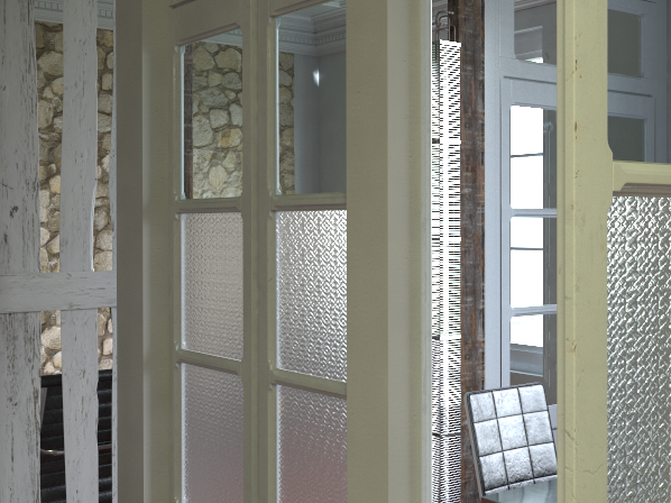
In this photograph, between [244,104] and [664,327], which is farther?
[244,104]

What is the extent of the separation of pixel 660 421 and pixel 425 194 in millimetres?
904

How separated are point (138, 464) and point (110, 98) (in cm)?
384

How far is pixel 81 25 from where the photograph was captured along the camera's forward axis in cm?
319

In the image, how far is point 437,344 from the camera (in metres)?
4.02

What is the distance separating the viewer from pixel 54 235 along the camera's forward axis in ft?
20.1

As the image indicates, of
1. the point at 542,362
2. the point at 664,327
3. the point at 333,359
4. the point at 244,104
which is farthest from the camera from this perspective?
the point at 542,362

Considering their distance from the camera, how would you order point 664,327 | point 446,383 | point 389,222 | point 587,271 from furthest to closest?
point 446,383 > point 389,222 > point 664,327 > point 587,271

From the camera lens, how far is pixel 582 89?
3.58ft

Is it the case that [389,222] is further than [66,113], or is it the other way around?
[66,113]

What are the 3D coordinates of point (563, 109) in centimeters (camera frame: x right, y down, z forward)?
(26, -16, 111)

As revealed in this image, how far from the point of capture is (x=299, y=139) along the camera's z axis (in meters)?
2.40

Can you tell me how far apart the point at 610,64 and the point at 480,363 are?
310 cm

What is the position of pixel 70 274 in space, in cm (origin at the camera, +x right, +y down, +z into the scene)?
(-84, 7, 318)

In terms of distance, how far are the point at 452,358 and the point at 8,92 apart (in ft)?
6.58

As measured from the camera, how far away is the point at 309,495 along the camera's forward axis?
2.39 meters

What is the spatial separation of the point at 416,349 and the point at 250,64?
929 mm

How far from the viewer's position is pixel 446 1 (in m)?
6.03

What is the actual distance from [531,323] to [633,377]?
127 inches

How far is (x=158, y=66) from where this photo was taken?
289cm

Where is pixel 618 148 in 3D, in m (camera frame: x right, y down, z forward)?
(0.33, -0.12, 1.15)

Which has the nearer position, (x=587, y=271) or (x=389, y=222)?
(x=587, y=271)

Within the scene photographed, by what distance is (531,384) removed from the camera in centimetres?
390
